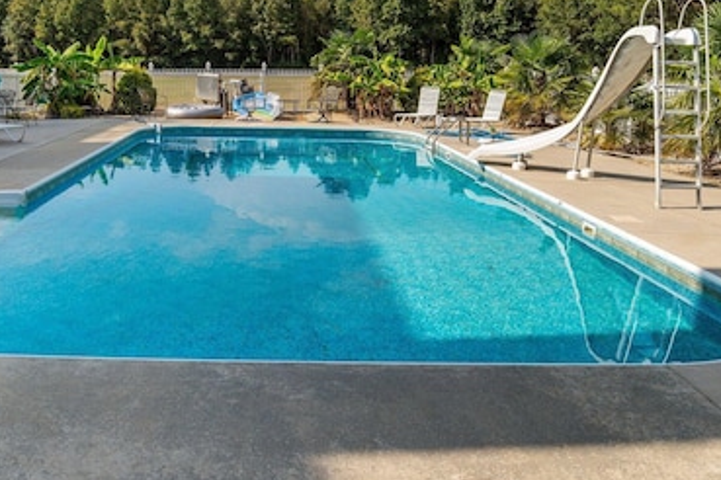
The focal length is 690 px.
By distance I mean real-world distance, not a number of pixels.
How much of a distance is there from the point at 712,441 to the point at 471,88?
15.7m

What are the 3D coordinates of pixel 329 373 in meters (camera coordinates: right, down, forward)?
(-0.17, 0.68, 3.61)

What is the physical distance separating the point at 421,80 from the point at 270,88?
17.3 feet

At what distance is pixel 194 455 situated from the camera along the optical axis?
8.96 feet

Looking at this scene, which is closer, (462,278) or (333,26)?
(462,278)

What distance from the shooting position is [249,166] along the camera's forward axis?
42.6ft

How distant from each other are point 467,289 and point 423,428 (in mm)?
3323

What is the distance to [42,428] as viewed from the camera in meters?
2.84

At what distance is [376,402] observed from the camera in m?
3.30

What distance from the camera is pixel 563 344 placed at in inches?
207

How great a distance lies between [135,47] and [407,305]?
131ft

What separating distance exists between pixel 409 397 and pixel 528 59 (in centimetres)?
1393

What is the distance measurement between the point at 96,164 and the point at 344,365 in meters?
9.28

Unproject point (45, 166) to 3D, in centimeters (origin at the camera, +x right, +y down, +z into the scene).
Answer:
(-473, -109, 979)

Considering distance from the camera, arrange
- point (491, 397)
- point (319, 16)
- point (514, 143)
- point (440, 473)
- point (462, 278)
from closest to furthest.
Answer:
1. point (440, 473)
2. point (491, 397)
3. point (462, 278)
4. point (514, 143)
5. point (319, 16)

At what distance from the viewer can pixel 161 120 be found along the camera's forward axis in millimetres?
18035

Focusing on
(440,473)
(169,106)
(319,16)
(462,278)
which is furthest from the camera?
(319,16)

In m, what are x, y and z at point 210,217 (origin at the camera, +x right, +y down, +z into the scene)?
(-1.94, -0.29, 8.65)

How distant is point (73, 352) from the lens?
463cm

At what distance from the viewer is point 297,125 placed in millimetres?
17073

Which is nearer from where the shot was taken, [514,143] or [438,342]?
[438,342]

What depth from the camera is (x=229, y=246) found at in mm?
7348

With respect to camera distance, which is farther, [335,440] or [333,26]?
[333,26]
